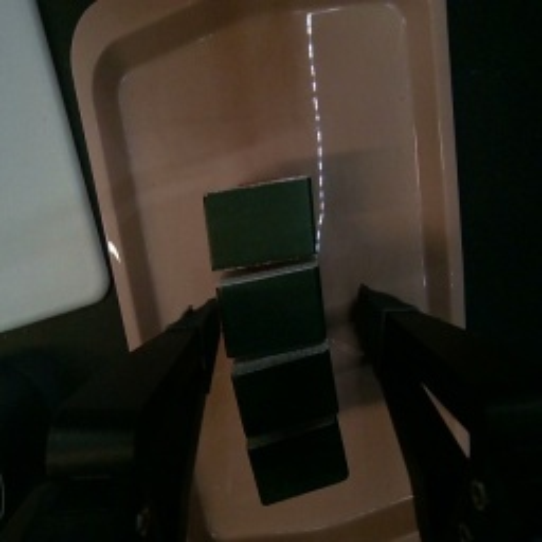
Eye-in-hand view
Prompt: what depth is the dark sushi roll at
In centimetres, please. Tell me briefly.
Response: 12.4 cm.

Prompt: Determine the length of the dark sushi roll. In centimetres, please. Answer in a sentence.
Response: I make the dark sushi roll about 3.7 cm.

